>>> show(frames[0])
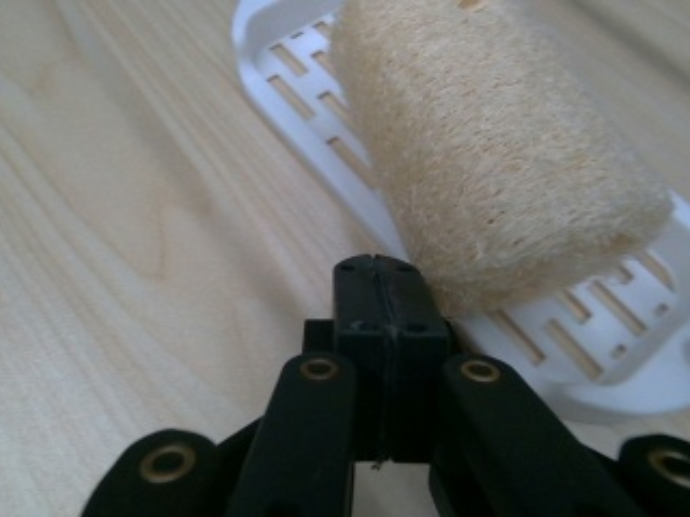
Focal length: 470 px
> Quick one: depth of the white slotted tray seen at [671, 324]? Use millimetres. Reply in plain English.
The white slotted tray seen at [671, 324] sits 118 mm from the camera.
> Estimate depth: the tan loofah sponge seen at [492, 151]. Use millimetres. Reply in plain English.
The distance from the camera to the tan loofah sponge seen at [492, 151] comes out to 99 mm.
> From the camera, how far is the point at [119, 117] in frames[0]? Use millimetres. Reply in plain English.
The point at [119, 117] in frames[0] sits 145 mm from the camera.
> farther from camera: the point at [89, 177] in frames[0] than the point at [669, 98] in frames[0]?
Nope
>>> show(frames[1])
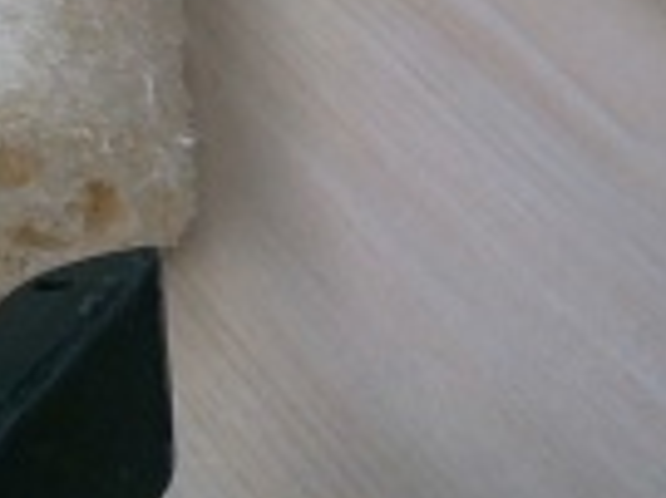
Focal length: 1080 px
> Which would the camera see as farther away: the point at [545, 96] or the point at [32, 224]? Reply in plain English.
Of the point at [545, 96] and the point at [32, 224], the one farther from the camera is the point at [545, 96].
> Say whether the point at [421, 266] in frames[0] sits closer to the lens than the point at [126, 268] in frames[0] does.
Yep
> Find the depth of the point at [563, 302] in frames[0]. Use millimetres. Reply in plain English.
The image puts the point at [563, 302] in frames[0] at a depth of 126 mm.
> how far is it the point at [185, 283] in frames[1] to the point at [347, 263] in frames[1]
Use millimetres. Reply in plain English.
The real-world distance between the point at [185, 283] in frames[1] and the point at [347, 263] in frames[1] is approximately 25 mm.
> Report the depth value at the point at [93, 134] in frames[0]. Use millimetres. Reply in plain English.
Seen from the camera, the point at [93, 134] in frames[0] lies at a depth of 142 mm.
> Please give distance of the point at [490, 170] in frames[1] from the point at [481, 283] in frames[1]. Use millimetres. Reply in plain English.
A string stretched from the point at [490, 170] in frames[1] to the point at [481, 283] in frames[1] would measure 21 mm.
